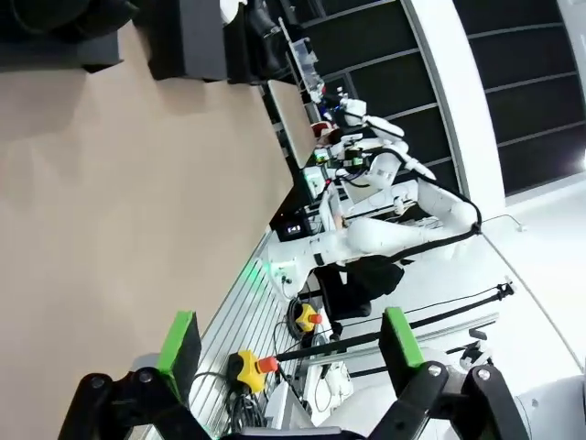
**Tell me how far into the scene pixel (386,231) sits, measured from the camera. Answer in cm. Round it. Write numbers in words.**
One hundred one centimetres.

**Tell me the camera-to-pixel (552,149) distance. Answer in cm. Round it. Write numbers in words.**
Three hundred thirty-four centimetres.

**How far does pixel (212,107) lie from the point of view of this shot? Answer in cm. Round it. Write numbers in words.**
Seventy-one centimetres.

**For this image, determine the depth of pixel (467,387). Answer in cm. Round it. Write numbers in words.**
Ten centimetres.

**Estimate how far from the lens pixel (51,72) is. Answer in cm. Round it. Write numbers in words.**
Twenty-eight centimetres.

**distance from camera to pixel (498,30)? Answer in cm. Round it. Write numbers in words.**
Three hundred four centimetres.

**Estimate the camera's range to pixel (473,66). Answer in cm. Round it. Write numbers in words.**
Three hundred thirty-five centimetres.

